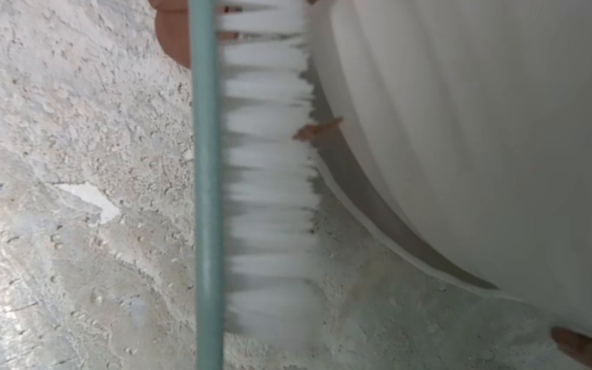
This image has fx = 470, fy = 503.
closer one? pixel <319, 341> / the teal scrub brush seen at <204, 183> The teal scrub brush seen at <204, 183> is nearer.
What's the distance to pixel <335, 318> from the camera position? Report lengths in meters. About 0.191 meters.
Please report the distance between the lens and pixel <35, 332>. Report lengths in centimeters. Its depth is about 14.4 centimeters.
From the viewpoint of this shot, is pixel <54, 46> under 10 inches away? yes
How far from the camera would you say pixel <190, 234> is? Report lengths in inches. It's about 6.2 inches away.
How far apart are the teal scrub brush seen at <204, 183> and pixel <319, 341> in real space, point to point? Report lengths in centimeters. Straight line: 12.6 centimeters.
